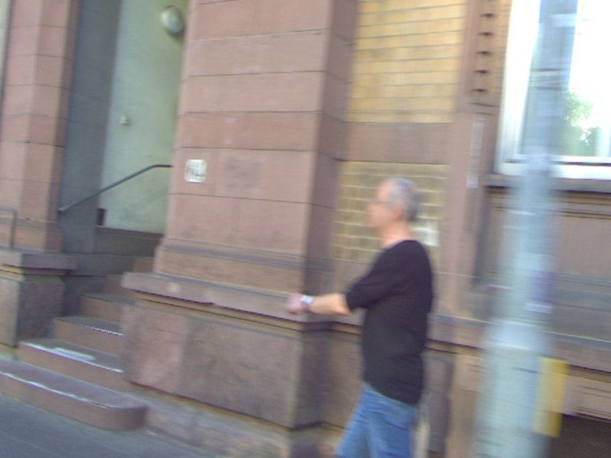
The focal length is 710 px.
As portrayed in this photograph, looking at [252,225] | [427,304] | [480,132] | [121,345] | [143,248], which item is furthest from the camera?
[143,248]

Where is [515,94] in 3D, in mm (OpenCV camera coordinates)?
(1239, -763, 4113)

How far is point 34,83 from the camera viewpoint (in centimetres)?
603

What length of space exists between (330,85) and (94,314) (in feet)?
10.3

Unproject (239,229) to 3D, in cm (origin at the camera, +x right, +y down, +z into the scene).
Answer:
(-41, 0, 459)

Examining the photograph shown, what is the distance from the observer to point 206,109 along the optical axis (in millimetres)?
4844

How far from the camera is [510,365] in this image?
372 centimetres

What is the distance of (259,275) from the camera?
4.40 meters

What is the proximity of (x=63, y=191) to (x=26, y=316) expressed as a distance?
3.49 ft

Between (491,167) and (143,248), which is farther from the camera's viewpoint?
(143,248)

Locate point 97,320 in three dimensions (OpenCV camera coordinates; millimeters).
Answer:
(-1733, 750, 6105)

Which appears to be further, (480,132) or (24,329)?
(24,329)

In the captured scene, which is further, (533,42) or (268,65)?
(268,65)

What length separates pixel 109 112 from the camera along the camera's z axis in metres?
6.55

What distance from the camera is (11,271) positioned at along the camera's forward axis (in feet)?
19.4

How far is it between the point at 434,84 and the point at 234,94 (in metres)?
1.34

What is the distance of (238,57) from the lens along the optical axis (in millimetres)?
4701

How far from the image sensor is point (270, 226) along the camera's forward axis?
443cm

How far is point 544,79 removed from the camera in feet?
5.65

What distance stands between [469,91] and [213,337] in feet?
7.01

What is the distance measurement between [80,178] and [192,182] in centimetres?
188

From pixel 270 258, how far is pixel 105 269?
2.70 m

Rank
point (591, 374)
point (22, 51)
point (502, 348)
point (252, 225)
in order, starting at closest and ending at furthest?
point (591, 374), point (502, 348), point (252, 225), point (22, 51)
